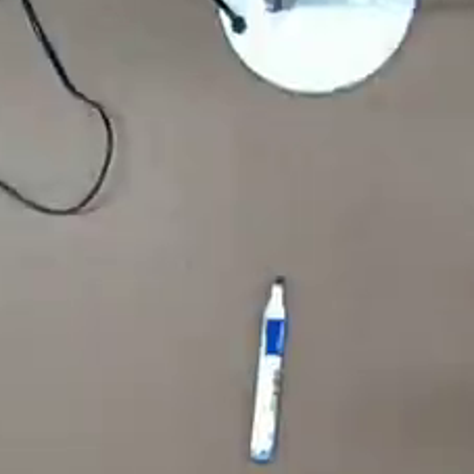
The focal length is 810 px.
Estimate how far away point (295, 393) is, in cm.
59.9
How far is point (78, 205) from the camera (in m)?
0.604
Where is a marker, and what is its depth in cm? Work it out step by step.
Pixel: (270, 374)
Opposite edges: (261, 463), (278, 278)
Size in the image = sqrt((278 - 261)**2 + (463 - 278)**2) = 186 px
True size ~ 13.6 cm
Depth = focal length * true size / size in the image = 810 * 13.6 / 186 = 59.2 cm
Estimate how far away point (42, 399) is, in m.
0.613
